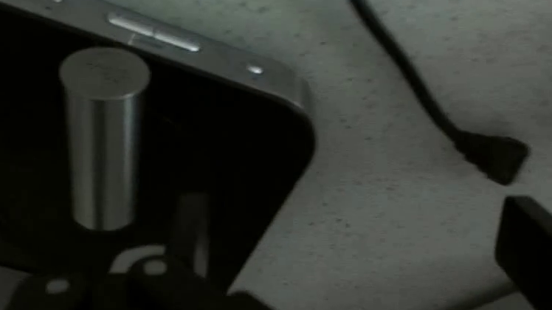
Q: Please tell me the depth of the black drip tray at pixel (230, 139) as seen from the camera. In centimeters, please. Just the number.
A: 25.7
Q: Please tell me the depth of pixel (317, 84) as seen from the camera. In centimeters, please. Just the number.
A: 27.8
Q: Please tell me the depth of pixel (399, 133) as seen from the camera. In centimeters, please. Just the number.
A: 30.0
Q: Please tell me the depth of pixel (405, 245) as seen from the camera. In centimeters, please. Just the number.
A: 36.2
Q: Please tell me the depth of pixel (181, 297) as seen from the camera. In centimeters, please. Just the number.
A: 10.3
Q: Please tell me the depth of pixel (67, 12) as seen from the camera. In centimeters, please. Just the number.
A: 21.9
